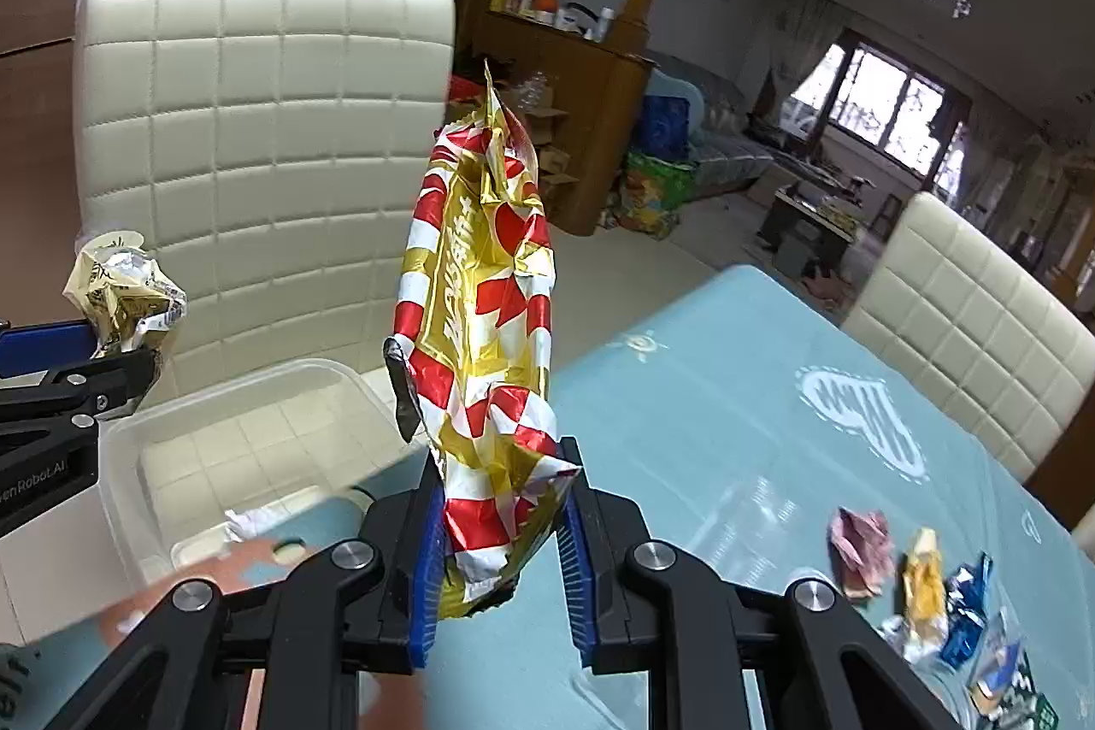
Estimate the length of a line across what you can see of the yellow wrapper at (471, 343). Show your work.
True size ≈ 3.5 cm
Edge pixels: (399, 352), (550, 334)
Apparent size = √((550 − 399)² + (352 − 334)²) = 152 px
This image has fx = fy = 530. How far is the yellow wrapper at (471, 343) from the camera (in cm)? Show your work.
Depth = focal length × true size ÷ apparent size = 530 × 3.5 ÷ 152 = 12.2 cm
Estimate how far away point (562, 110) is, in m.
2.144
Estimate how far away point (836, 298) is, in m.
2.720
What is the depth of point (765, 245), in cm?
306.1
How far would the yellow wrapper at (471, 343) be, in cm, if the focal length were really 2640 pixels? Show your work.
Depth = focal length × true size ÷ apparent size = 2640 × 3.5 ÷ 152 = 60.8 cm
